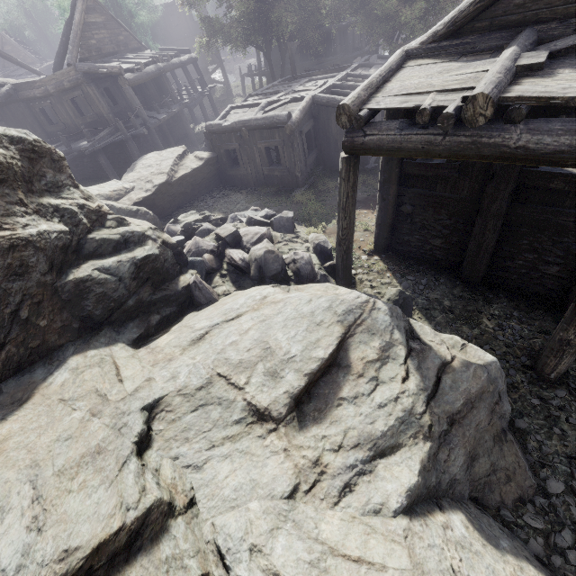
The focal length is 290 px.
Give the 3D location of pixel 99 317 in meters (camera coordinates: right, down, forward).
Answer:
(-3.85, 0.60, 5.88)

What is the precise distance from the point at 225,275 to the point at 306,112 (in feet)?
28.7

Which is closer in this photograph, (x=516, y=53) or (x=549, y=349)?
(x=516, y=53)

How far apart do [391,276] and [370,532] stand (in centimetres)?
610

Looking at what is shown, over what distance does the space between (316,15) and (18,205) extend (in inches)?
1130

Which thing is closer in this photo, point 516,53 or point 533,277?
point 516,53

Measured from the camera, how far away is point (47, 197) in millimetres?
5660

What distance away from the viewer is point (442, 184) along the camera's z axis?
22.8ft

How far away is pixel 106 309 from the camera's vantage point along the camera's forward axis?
5.94 meters

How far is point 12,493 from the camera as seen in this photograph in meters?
3.01

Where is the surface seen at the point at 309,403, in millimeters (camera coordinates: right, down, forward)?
(329, 1799, 4480)

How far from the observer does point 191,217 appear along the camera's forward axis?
11.8 metres

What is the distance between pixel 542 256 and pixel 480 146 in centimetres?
381

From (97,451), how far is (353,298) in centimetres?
436

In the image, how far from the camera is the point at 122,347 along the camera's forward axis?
550 cm

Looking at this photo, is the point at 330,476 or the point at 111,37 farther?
the point at 111,37

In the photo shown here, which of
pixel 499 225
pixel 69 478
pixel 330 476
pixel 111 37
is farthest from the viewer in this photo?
pixel 111 37

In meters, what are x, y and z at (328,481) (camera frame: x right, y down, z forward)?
(0.53, 2.55, 3.80)

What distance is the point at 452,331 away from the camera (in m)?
6.66

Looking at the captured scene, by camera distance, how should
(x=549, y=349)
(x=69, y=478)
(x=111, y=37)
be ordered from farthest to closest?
(x=111, y=37) → (x=549, y=349) → (x=69, y=478)

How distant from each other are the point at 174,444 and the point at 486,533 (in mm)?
4434

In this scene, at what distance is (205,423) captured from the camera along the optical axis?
4289 mm

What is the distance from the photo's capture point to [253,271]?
7.87 meters
